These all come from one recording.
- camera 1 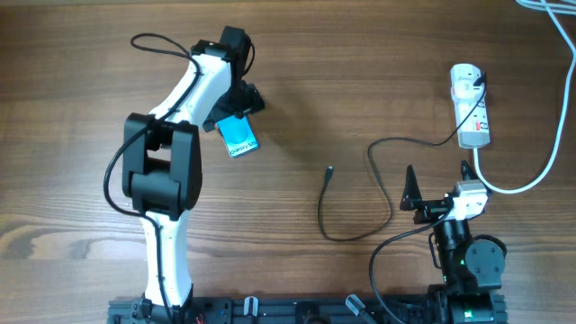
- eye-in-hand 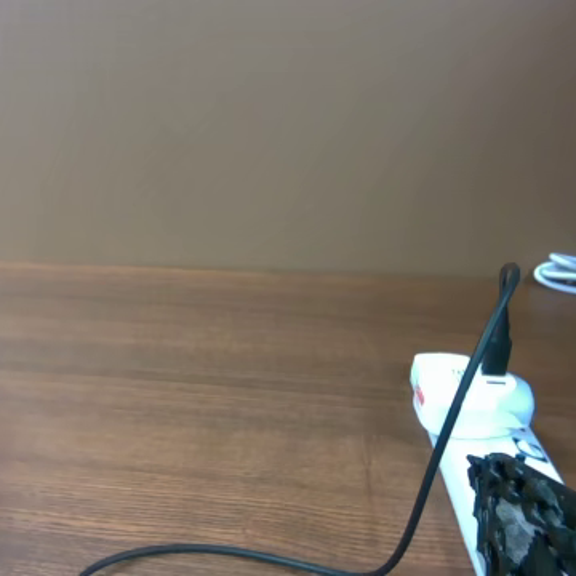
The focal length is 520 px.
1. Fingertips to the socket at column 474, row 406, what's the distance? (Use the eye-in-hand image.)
approximately 28.7 centimetres
